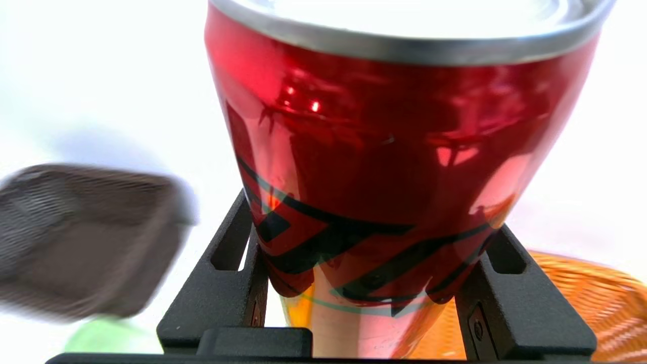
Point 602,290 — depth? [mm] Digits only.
303
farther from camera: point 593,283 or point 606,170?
point 593,283
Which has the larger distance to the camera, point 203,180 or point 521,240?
point 203,180
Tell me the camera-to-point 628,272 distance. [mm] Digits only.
308
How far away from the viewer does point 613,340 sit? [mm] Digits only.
294
